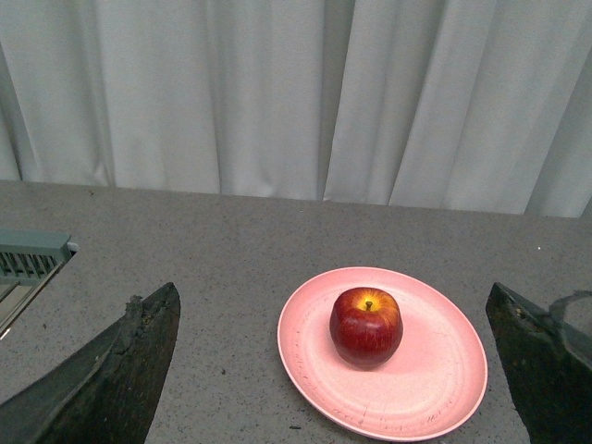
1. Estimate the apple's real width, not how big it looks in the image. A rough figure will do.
7 centimetres.
